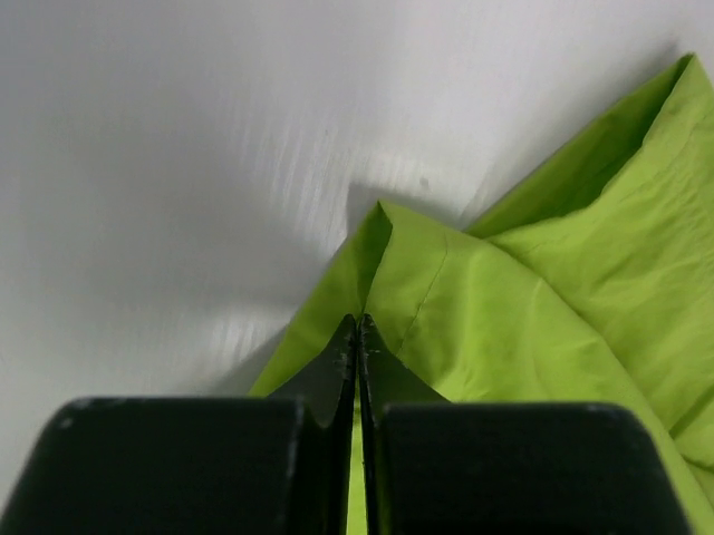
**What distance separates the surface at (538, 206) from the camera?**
6.2 inches

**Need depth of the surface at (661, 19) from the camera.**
5.7 inches

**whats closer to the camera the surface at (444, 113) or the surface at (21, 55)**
The surface at (21, 55)

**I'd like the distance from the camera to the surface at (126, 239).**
4.9 inches

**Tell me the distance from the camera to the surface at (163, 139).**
4.5 inches

